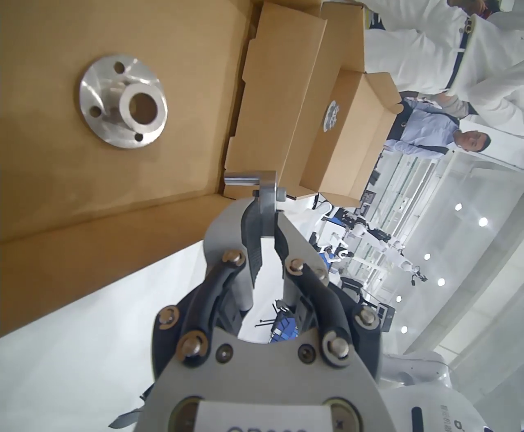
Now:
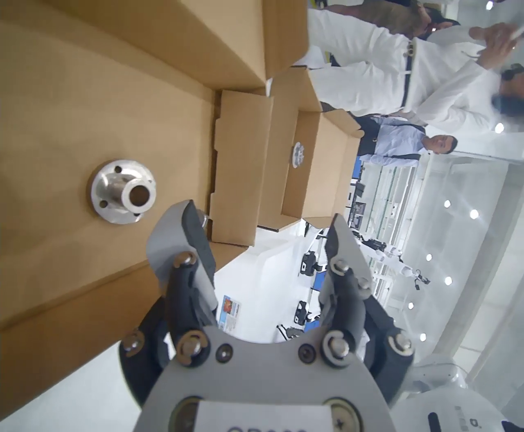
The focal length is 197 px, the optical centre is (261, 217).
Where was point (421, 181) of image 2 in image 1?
[438, 179]
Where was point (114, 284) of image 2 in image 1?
[104, 222]
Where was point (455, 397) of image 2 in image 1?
[441, 396]
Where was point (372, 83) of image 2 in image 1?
[420, 55]
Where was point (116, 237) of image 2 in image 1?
[109, 162]
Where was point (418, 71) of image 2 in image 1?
[472, 51]
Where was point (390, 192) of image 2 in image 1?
[404, 185]
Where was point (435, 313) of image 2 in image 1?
[421, 309]
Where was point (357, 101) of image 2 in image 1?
[400, 73]
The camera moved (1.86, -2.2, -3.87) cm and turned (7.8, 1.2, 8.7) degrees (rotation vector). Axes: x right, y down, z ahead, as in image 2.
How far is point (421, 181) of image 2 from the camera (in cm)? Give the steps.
Match in image 1: (438, 179)
Lens distortion: too large to triangulate
Depth ~ 430.1 cm
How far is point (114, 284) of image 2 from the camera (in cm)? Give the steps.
Match in image 1: (104, 222)
Lens distortion: too large to triangulate
Depth ~ 17.6 cm
